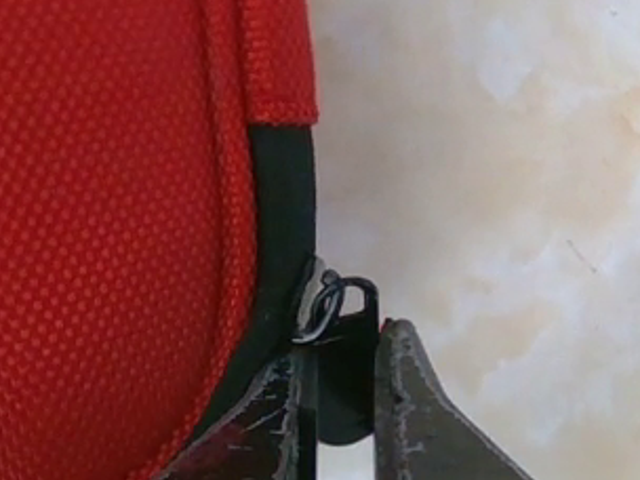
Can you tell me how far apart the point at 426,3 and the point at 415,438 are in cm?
14.9

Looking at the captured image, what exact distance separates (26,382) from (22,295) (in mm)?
13

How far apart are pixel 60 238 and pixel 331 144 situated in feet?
0.32

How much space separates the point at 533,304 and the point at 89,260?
0.441 feet

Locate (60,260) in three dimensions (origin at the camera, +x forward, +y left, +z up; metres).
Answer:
(0.133, 0.037, -0.003)

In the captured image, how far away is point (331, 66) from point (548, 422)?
108 mm

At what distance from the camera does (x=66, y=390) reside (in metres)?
0.14

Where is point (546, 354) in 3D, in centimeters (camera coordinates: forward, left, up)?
(23.6, -5.9, -3.0)

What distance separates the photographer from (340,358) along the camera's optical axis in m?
0.13

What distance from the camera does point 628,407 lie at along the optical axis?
0.799 ft

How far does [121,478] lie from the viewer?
14.7cm

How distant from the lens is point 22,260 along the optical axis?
133 mm

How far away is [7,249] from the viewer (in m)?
0.13

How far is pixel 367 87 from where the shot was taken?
21.8cm

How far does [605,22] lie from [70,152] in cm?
15.6

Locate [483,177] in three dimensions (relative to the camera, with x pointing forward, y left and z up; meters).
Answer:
(0.227, -0.041, 0.016)

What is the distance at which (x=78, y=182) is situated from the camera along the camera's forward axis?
0.431 ft

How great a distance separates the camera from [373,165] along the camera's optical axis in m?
0.22
